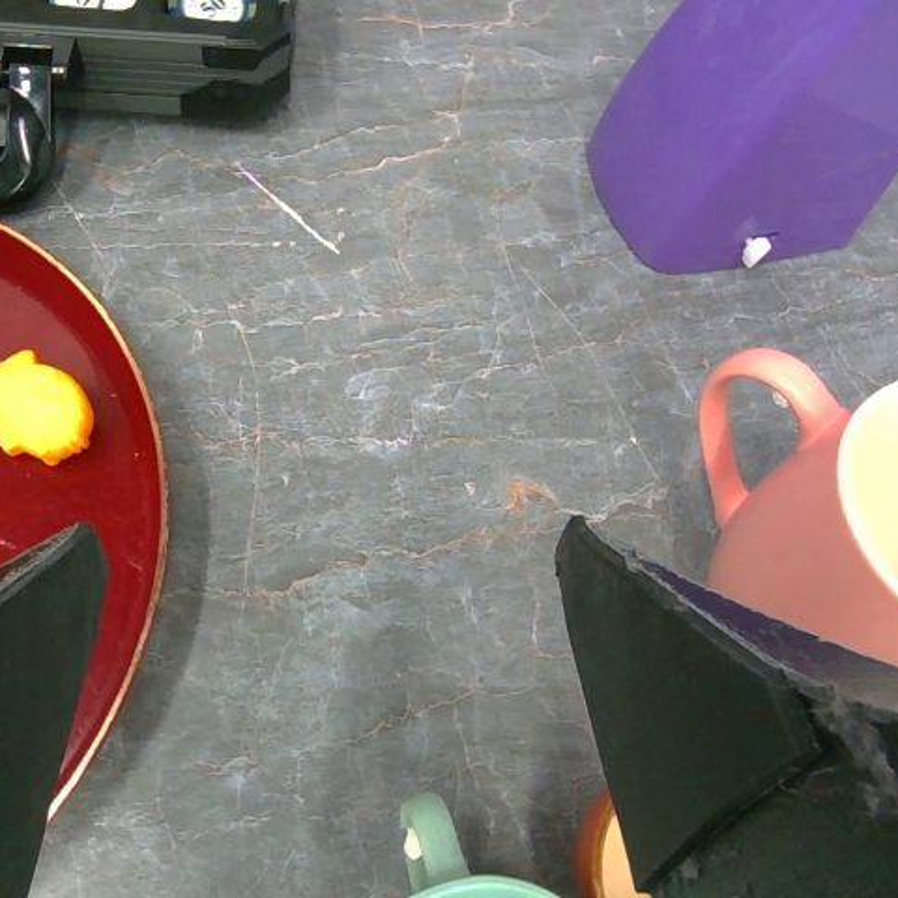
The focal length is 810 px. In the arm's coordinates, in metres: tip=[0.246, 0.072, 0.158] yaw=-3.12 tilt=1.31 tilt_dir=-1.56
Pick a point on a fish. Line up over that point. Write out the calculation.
Fish: at (19, 397)
Spot straight below the gripper: (311, 671)
Offset right in the picture ≈ -0.110 m
Offset up in the picture ≈ 0.094 m
Picture right, in the arm's axes = (cos(yaw), sin(yaw)) = (cos(-3.12), sin(-3.12)) = (-1.000, -0.022)
Picture up, in the arm's axes = (-sin(yaw), cos(yaw)) = (0.022, -1.000)
Move = offset right · picture right + offset up · picture up = -0.110 · (-1.000, -0.022) + 0.094 · (0.022, -1.000) = (0.112, -0.092) m
Target = tip + move = (0.246, 0.072) + (0.112, -0.092) = (0.358, -0.020) m
Distance to move = √(0.112² + (-0.092)²) = 0.145 m
Lined up before the move (within 0.02 m)? 0.145 ≥ 0.02, so no
